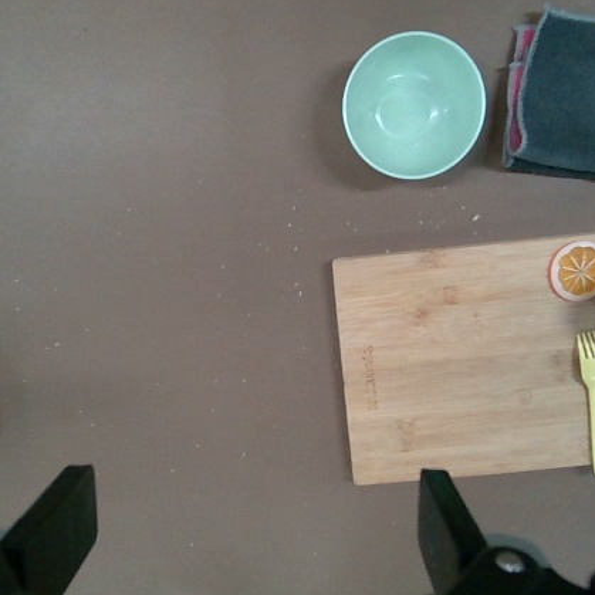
Should the jaws be shifted right to match up with the wooden cutting board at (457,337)?
A) Yes
B) No
Answer: A
Quick sanity check: is the blue bowl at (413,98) closer than 7.9 in to the end effector tips?
A) Yes
B) No
Answer: B
What is the remaining forward travel for the fingers to reach the wooden cutting board?
A) 22.6 in
B) 14.6 in
C) 54.7 in
D) 35.2 in
Answer: B
